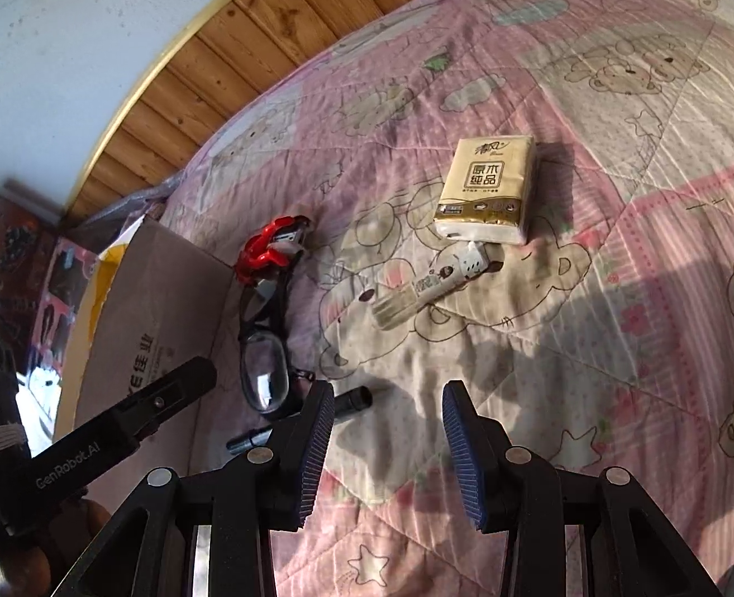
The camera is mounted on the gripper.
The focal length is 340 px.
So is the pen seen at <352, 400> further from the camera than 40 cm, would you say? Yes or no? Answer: No
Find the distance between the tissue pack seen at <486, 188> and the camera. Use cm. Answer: 19 cm
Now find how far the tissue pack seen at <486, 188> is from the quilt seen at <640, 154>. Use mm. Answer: 116 mm
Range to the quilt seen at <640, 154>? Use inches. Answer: 6 in
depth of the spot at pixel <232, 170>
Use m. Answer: 0.50 m
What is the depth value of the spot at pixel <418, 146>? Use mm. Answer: 272 mm
